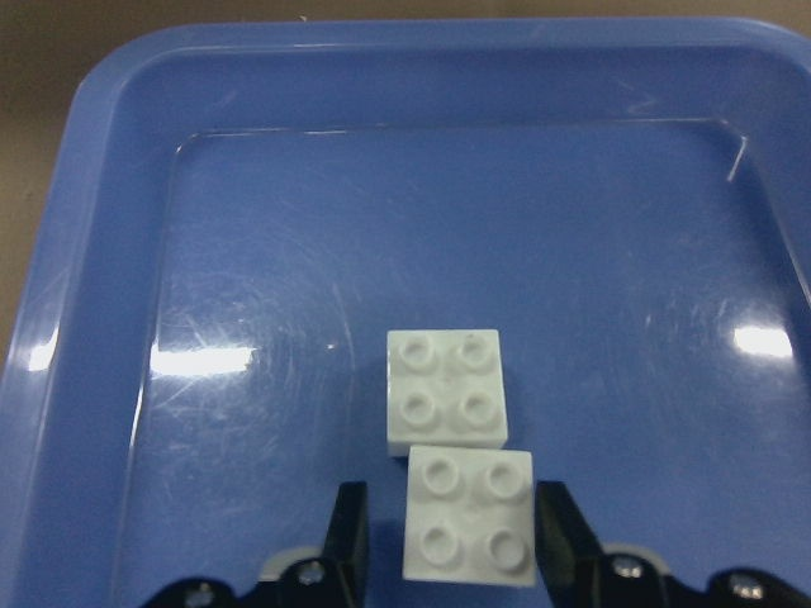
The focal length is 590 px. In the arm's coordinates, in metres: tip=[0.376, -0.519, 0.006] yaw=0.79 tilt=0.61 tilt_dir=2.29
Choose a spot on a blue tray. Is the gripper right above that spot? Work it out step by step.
Blue tray: at (276, 195)
Going straight down, the gripper lands at: (451, 516)
Offset right in the image ≈ -0.057 m
Offset up in the image ≈ 0.112 m
Image right, in the arm's axes = (cos(yaw), sin(yaw)) = (cos(0.79), sin(0.79)) = (0.704, 0.710)
Image up, in the arm's axes = (-sin(yaw), cos(yaw)) = (-0.710, 0.704)
Move = offset right * image right + offset up * image up = -0.057 * (0.704, 0.710) + 0.112 * (-0.710, 0.704) = (-0.120, 0.038) m
Goal = tip + move = (0.376, -0.519) + (-0.120, 0.038) = (0.256, -0.481) m
Length of the move = sqrt((-0.120)^2 + 0.038^2) = 0.126 m
Lined up (within 0.02 m)? 0.126 >= 0.02, so no
